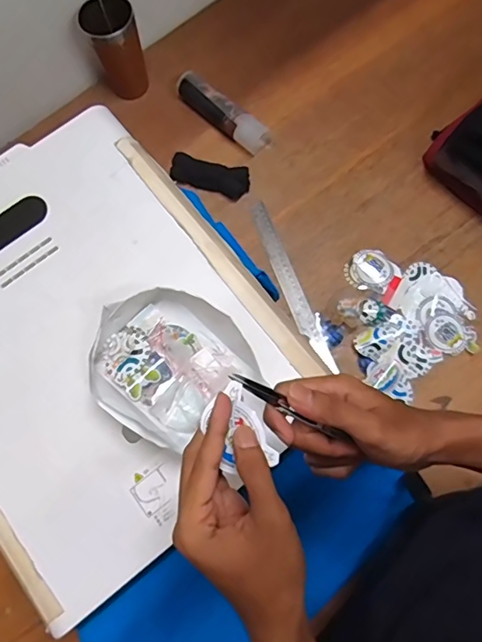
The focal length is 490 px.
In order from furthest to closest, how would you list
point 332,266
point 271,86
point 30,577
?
point 271,86 → point 332,266 → point 30,577

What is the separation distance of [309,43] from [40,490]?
0.79m

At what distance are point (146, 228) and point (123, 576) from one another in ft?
1.27

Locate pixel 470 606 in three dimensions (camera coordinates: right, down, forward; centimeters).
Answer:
(15.4, 19.2, 33.0)

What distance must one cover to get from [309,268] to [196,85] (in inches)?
14.15

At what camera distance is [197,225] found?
0.61m

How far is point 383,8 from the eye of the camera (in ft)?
2.76

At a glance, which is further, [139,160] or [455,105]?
[455,105]

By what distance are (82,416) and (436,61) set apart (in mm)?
822

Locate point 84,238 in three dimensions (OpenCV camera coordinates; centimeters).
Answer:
(-19.3, -10.2, 60.3)

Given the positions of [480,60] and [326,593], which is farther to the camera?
[480,60]

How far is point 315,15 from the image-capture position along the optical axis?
0.82 metres

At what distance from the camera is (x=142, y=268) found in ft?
1.95

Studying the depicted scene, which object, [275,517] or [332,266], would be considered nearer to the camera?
[275,517]

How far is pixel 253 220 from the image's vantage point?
2.579 feet

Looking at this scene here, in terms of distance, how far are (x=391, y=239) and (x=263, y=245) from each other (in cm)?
20.1

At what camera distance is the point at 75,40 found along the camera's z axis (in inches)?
30.47

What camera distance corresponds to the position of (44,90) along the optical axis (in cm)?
90.2

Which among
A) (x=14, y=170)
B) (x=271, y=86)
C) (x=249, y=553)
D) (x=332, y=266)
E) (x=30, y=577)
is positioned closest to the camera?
(x=249, y=553)

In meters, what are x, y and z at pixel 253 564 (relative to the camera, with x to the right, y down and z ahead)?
(0.008, 0.154, 0.310)

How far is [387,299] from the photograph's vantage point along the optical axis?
753mm

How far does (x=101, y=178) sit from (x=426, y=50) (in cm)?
62.0

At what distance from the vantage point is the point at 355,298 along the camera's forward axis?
2.418ft
